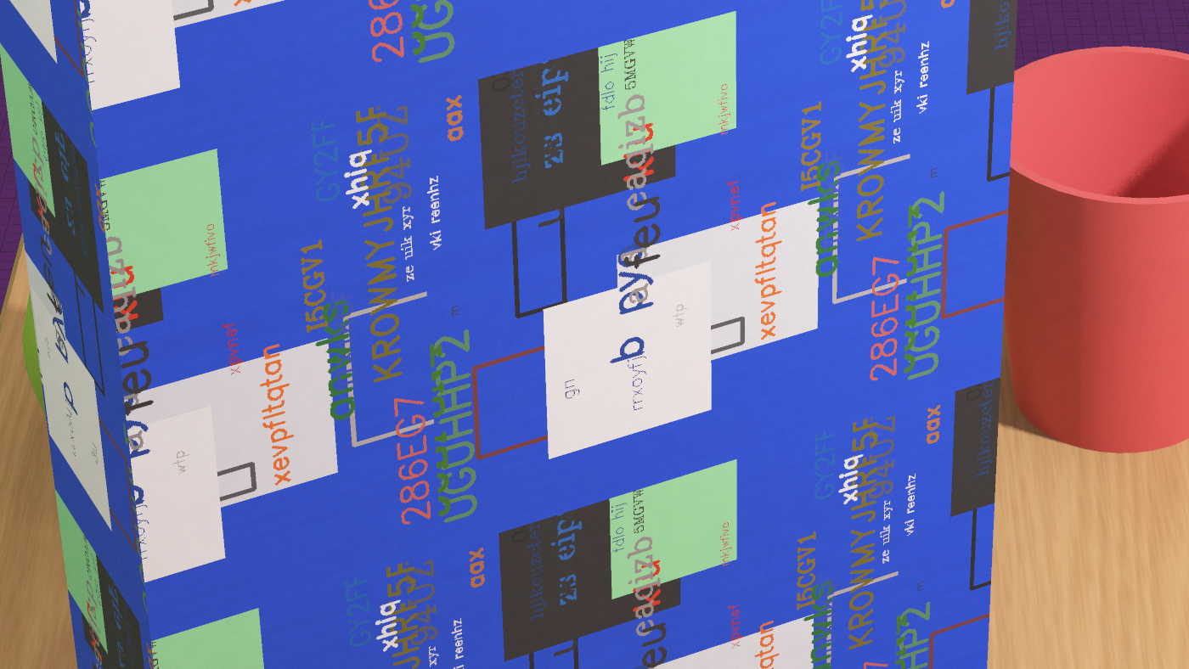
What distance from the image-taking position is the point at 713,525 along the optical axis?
0.796 meters

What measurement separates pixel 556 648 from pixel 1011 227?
11.20 inches

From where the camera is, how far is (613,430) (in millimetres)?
770

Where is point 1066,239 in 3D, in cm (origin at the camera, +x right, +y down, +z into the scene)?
(12.4, -2.5, 101.9)

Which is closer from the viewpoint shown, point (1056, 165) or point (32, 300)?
point (32, 300)

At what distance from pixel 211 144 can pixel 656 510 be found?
0.143 metres

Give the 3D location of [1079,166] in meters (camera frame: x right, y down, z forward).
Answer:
(0.136, -0.047, 1.082)

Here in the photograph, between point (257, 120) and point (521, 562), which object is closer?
point (257, 120)

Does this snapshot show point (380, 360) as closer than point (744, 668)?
Yes

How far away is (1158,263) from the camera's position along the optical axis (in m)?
1.017

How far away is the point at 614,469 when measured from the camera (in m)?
0.776

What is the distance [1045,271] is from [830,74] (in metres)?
0.295

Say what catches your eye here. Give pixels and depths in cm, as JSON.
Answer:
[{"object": "cup", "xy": [1101, 250], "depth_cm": 101.7}]

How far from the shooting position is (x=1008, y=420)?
3.535 ft

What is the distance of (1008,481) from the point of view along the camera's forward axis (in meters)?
1.054

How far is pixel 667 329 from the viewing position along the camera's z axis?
763 mm

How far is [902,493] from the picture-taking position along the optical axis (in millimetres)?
816

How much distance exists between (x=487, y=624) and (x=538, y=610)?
1.1cm
